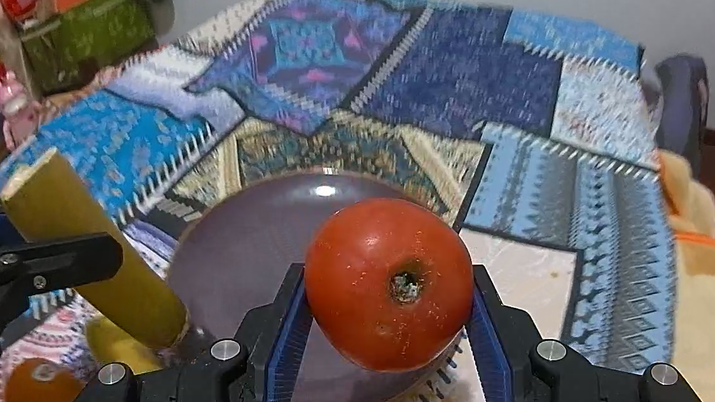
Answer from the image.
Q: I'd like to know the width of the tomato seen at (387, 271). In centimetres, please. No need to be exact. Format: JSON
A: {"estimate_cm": 5}
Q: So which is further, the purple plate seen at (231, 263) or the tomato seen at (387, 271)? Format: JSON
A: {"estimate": "purple plate"}
